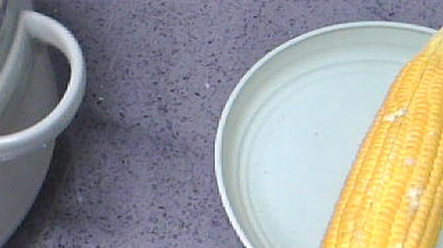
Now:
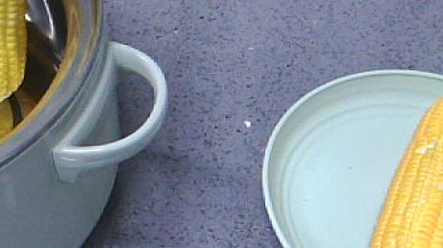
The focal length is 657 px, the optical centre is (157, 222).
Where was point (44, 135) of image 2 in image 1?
out of view
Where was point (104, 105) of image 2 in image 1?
[16, 84]
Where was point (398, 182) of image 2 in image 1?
[362, 153]
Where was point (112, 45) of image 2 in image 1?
[24, 13]
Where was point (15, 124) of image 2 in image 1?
out of view
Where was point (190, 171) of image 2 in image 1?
[142, 142]
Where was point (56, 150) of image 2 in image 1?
out of view
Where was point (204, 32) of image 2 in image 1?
out of view
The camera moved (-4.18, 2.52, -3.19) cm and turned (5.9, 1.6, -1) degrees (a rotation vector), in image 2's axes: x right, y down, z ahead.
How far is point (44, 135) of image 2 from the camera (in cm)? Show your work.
Match in image 1: out of view, so can't triangulate
Estimated depth ≈ 28.0 cm
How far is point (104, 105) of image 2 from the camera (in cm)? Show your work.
Match in image 1: (16, 84)
Lens distortion: small
With the camera's turn undone = (16, 84) rotated by (-5.9, -1.6, 1) degrees = (1, 150)
Shift in x = 1 - 104 = -103 px
Pixels from centre = 1 - 157 = -156 px
Depth = (focal length · move right - pixels from centre · move ahead) / shift = (657 · (-4.18) - (-156) · (-3.19)) / (-103) = (-2746.26 - 497.64) / (-103) = -3243.9 / (-103) = 31.5 cm
